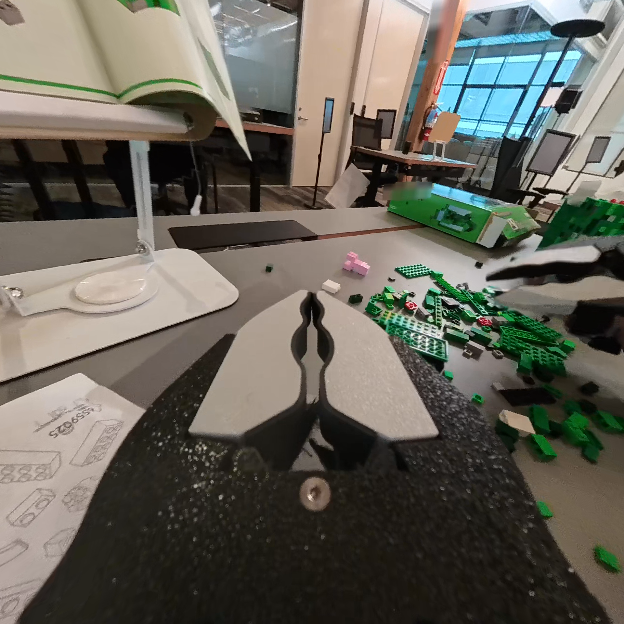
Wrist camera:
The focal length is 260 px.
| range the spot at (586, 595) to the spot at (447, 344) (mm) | 250 |
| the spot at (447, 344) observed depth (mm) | 272 |
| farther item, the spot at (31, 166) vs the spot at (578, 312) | spot at (31, 166) |
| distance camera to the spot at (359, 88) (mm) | 3914 |
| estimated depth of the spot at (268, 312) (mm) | 108 |
